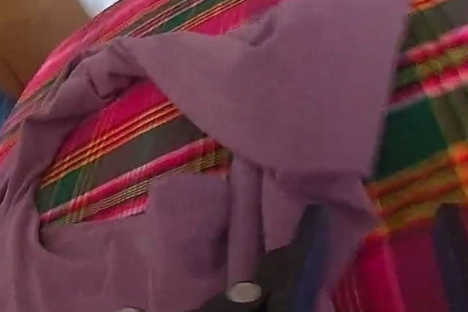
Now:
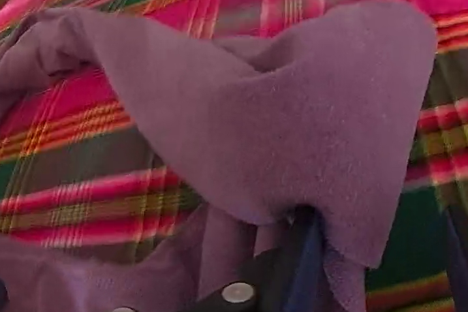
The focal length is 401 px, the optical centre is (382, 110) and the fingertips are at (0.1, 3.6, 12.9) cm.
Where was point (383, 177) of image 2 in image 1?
[366, 95]
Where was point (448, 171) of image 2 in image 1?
[437, 85]
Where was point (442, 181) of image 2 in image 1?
[433, 93]
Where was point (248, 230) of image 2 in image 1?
[261, 171]
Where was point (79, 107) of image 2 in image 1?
[134, 114]
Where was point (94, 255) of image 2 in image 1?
[158, 213]
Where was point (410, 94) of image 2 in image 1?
[381, 27]
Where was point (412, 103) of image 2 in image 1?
[386, 34]
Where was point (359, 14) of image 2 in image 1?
out of view
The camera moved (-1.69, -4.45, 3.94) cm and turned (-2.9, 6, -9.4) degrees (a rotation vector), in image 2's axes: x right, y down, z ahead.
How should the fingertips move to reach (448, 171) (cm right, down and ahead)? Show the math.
Same point in image 1: (437, 85)
Lens distortion: small
Without the rotation = (437, 85) rotated by (2.9, -6, 9.4) degrees = (400, 71)
Shift in y = 71 - 171 = -100 px
Pixels from centre = 71 - 110 = -39 px
Depth = (focal length × move down - pixels from centre × move ahead) / shift = (401 × (-4.45) - (-39) × 3.94) / (-100) = (-1784.45 - (-153.66)) / (-100) = -1630.79 / (-100) = 16.3 cm
Right of the camera = (x - centre x) × depth / focal length = (448 - 382) × 16.3 / 401 = 2.7 cm
Down from the camera = (y - centre y) × depth / focal length = (171 - 110) × 16.3 / 401 = 2.5 cm
From the fingertips = (right, down, depth) - fingertips = (2.7, 2.5, 16.3) - (0.1, 3.6, 12.9) = (2.6, -1.1, 3.4) cm
Between the fingers? no
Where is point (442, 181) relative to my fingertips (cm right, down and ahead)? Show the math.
Same point in image 1: (433, 93)
Lens distortion: small
Without the rotation = (433, 93) rotated by (2.9, -6, 9.4) degrees = (395, 78)
Shift in y = 78 - 181 = -103 px
Pixels from centre = 78 - 110 = -32 px
Depth = (focal length × move down - pixels from centre × move ahead) / shift = (401 × (-4.45) - (-32) × 3.94) / (-103) = (-1784.45 - (-126.08)) / (-103) = -1658.37 / (-103) = 16.1 cm
Right of the camera = (x - centre x) × depth / focal length = (442 - 382) × 16.1 / 401 = 2.4 cm
Down from the camera = (y - centre y) × depth / focal length = (181 - 110) × 16.1 / 401 = 2.9 cm
From the fingertips = (right, down, depth) - fingertips = (2.4, 2.9, 16.1) - (0.1, 3.6, 12.9) = (2.3, -0.7, 3.2) cm
Between the fingers? no
